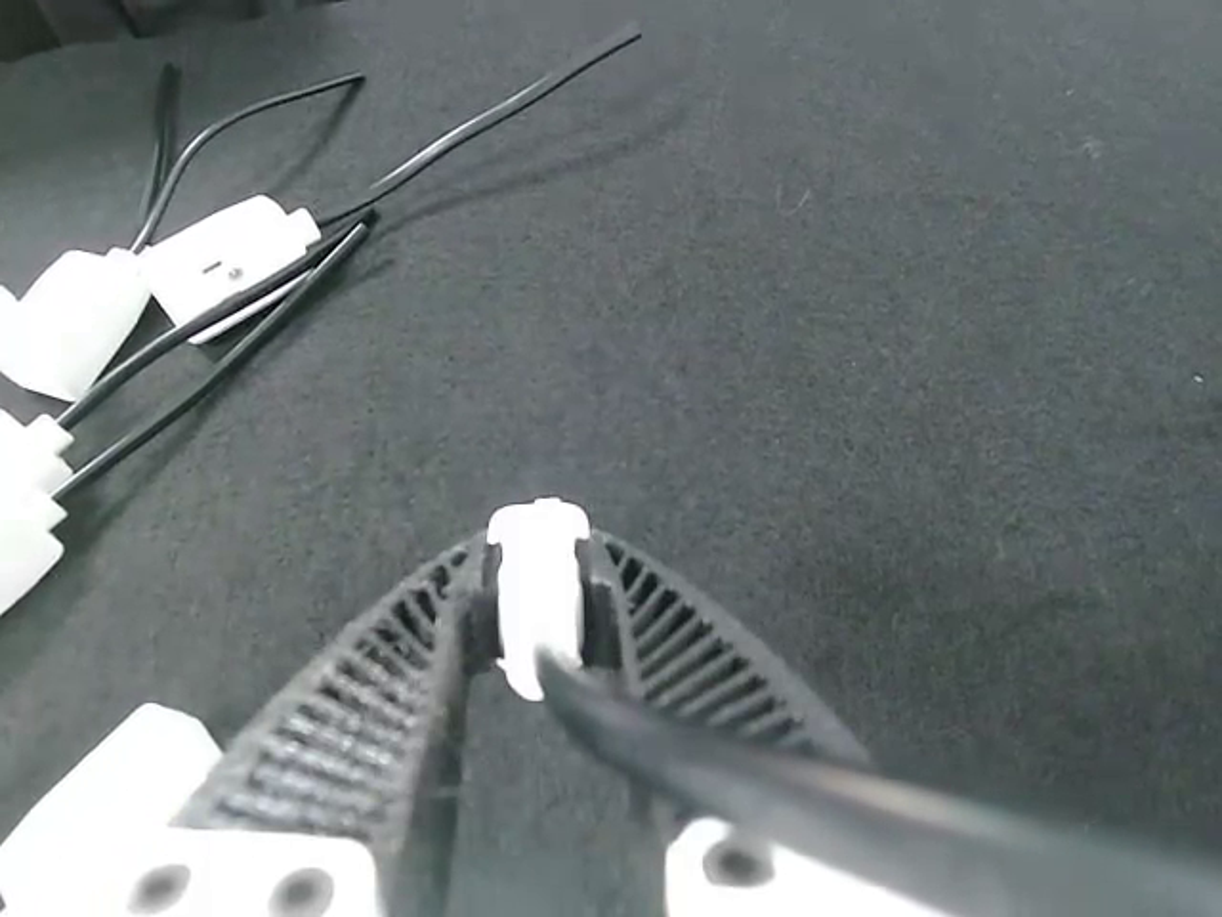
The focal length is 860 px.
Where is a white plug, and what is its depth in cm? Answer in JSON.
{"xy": [249, 239], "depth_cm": 27.9}
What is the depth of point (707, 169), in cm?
29.0
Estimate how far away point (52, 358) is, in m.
0.274
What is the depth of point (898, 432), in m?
0.225
